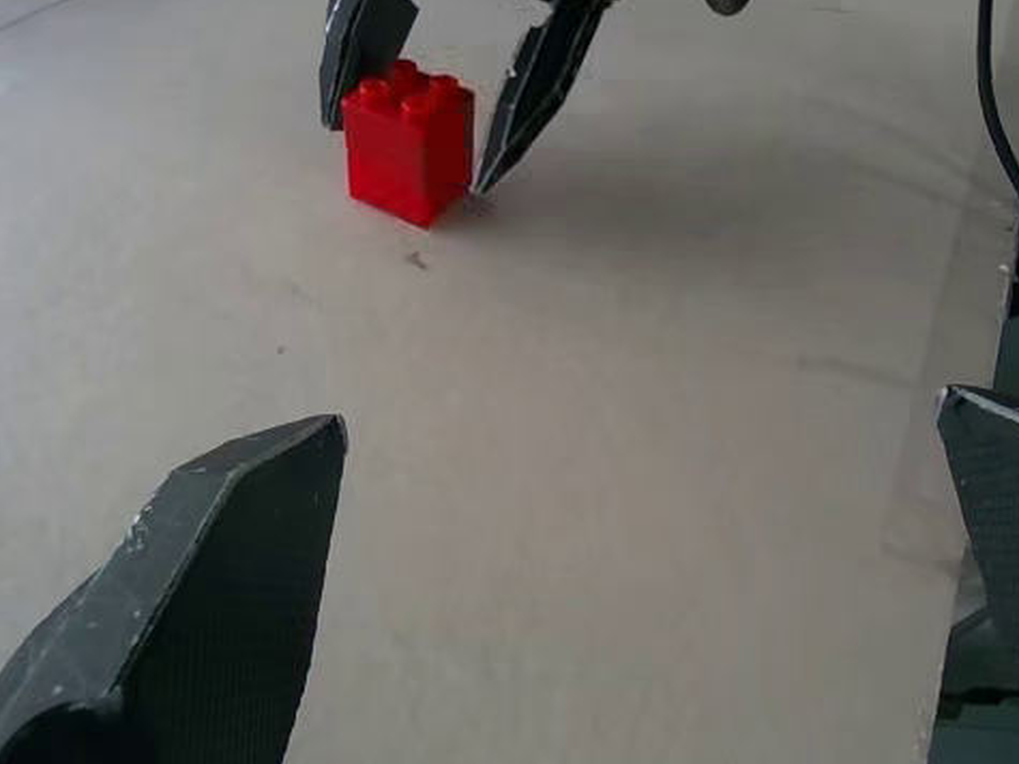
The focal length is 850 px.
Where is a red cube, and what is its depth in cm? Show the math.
Location: (408, 142)
Endpoints: (407, 61), (407, 222)
Apparent size = 222 - 61 = 161 px
Physical size: about 5.0 cm
Depth = focal length * physical size / apparent size = 850 * 5.0 / 161 = 26.4 cm
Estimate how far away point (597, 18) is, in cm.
26.0
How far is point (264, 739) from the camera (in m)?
0.076
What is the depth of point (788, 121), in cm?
32.8
